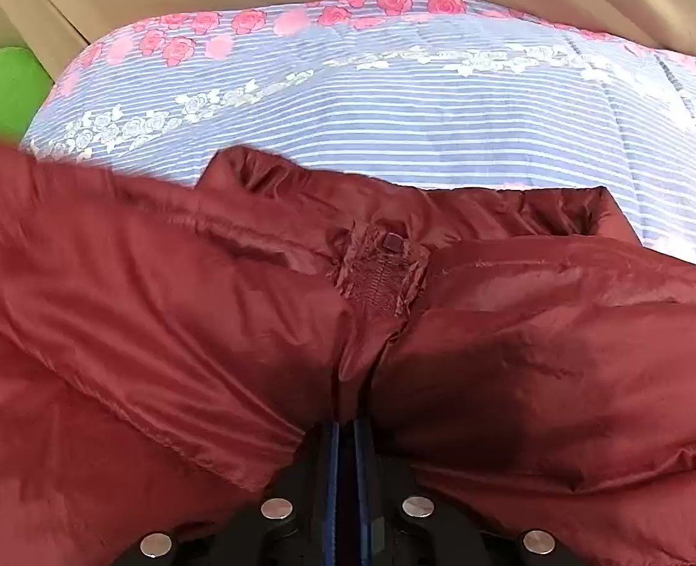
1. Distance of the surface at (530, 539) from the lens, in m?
The distance from the camera to the surface at (530, 539) is 0.055 m.
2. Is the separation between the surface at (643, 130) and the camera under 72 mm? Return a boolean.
False
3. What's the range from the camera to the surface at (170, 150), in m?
Along the camera's viewing axis, the surface at (170, 150) is 0.274 m out.
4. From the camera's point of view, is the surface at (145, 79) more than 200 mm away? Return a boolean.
True
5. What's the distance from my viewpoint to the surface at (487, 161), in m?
Seen from the camera, the surface at (487, 161) lies at a depth of 0.176 m.
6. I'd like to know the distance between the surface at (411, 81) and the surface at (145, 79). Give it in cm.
As the crow flies, the surface at (411, 81) to the surface at (145, 79) is 28.1 cm.
